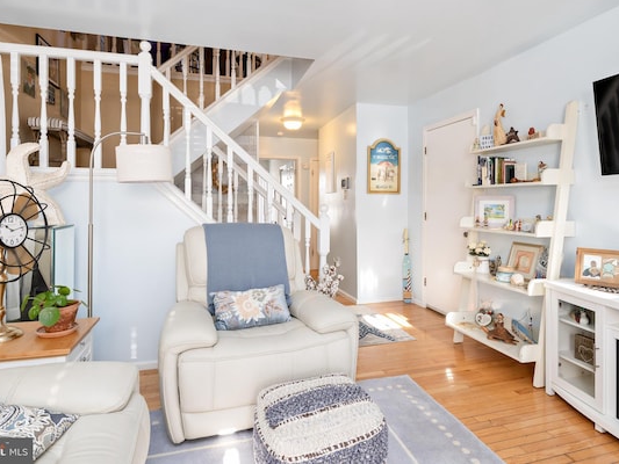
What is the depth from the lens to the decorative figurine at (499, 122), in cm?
315.0
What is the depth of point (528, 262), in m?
3.039
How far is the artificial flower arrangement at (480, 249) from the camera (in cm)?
325.4
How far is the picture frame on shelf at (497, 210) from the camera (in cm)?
329.9
